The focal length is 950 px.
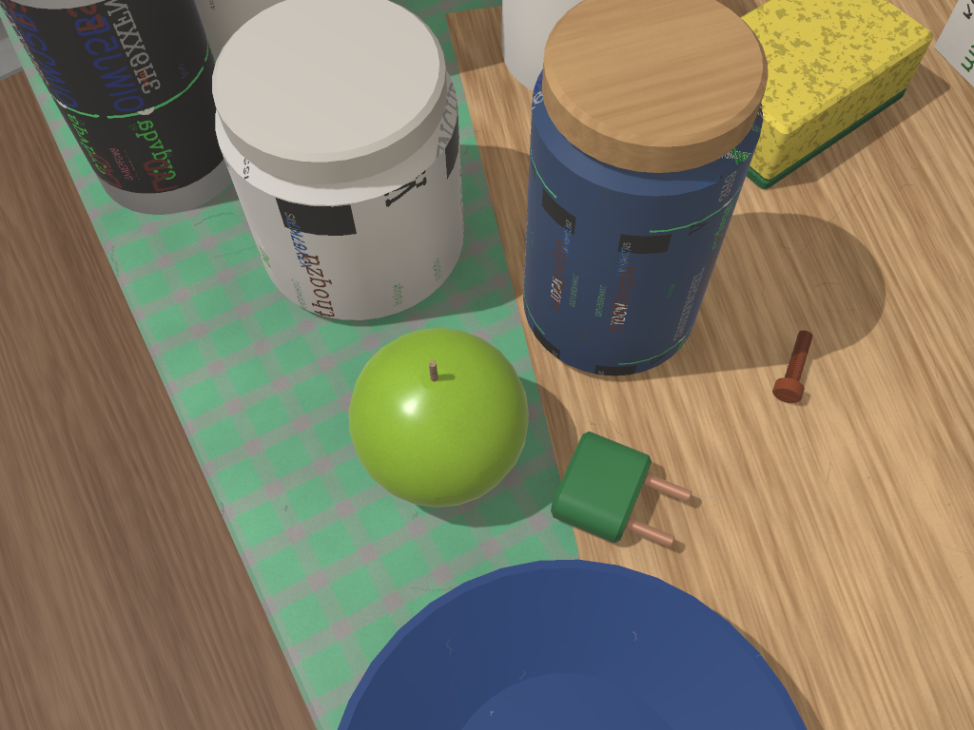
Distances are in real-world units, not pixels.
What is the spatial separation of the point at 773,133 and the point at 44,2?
283 millimetres

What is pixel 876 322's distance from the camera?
0.395 metres

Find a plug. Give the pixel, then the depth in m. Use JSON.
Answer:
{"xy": [609, 489], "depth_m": 0.343}

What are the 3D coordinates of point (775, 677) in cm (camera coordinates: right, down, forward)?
(9.2, 10.0, 30.4)

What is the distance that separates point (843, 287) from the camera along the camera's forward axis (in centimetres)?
40.4

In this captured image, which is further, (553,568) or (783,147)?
(783,147)

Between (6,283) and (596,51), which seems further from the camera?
(6,283)

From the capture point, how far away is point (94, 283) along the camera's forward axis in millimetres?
1138

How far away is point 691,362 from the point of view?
38.7 centimetres

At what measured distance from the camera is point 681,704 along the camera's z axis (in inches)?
12.45

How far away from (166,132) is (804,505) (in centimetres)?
29.1

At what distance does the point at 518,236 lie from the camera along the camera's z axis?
41.8 cm

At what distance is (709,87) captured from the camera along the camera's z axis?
0.895ft

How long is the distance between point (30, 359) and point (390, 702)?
0.929m

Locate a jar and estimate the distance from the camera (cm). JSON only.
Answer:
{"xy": [635, 174], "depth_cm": 27.8}

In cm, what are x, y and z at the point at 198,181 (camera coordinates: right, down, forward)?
(-12.6, -8.1, 41.7)

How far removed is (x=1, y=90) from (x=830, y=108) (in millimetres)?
1224

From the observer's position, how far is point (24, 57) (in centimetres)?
47.4

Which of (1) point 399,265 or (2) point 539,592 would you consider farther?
(1) point 399,265
